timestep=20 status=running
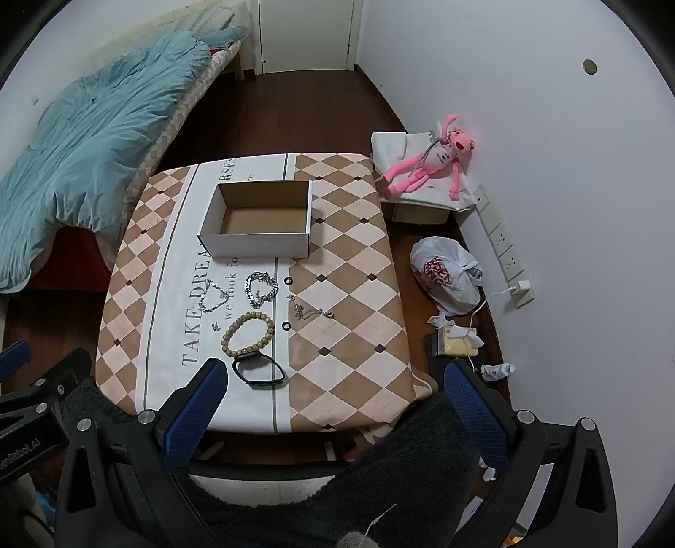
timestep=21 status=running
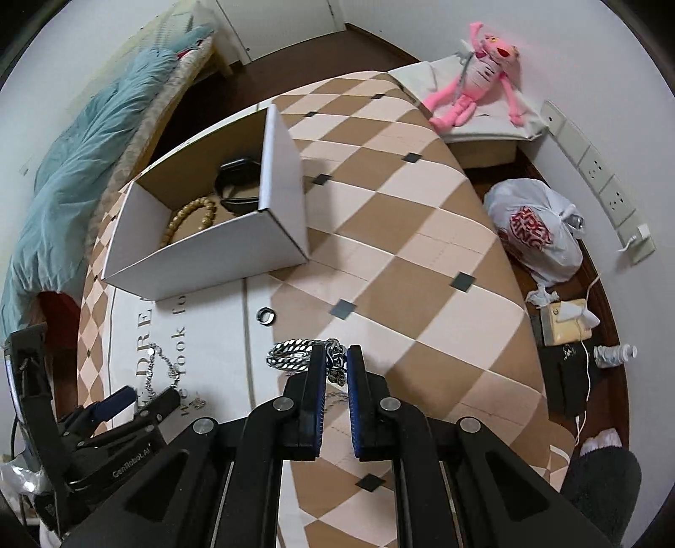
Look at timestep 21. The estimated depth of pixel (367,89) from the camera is 25 centimeters.
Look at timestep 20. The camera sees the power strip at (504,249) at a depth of 70 centimeters.
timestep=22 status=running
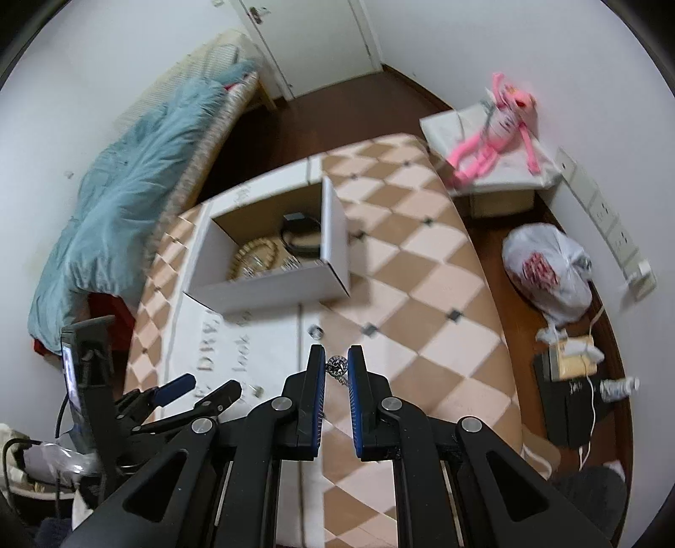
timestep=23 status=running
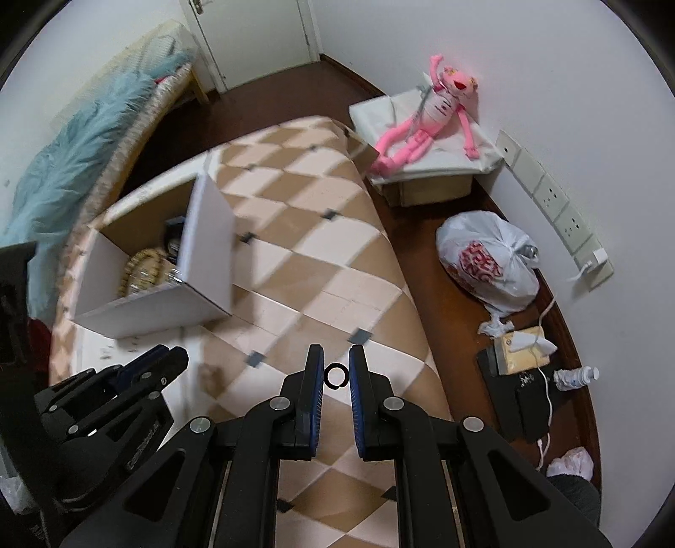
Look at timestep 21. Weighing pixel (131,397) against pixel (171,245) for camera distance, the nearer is pixel (171,245).
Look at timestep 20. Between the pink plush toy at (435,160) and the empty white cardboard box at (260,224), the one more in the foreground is the empty white cardboard box.
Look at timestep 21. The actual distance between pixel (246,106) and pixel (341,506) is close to 163 centimeters.
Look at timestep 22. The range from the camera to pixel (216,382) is 28 centimeters.
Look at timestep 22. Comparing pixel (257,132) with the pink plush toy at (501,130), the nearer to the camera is the pink plush toy at (501,130).
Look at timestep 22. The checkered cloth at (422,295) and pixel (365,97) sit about 183 centimeters from each other.
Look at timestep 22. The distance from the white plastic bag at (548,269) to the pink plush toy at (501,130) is 43 centimeters.
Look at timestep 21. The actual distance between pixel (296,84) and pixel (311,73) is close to 13 centimeters.
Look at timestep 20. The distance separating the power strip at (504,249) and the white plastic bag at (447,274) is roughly 22 centimeters.
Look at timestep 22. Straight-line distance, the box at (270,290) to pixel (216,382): 14 centimeters.
